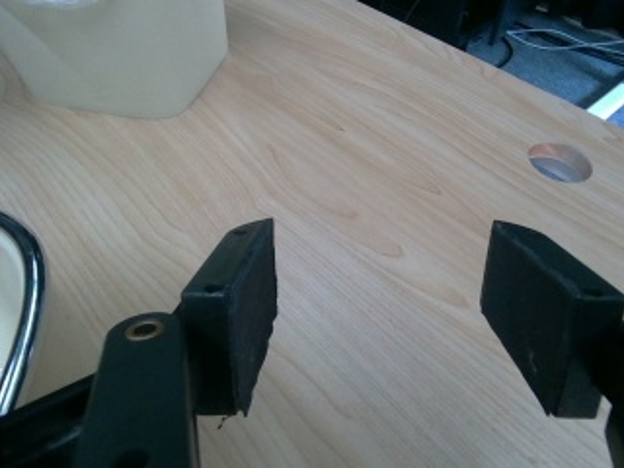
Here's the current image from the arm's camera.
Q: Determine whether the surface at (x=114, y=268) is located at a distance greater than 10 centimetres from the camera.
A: yes
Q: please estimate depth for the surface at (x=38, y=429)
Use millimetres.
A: 64 millimetres
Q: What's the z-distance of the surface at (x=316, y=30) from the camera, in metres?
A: 0.459 metres
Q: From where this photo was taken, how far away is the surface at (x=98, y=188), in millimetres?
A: 306 millimetres
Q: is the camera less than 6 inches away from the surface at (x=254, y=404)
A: no
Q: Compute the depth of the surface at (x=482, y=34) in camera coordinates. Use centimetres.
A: 161.8 centimetres
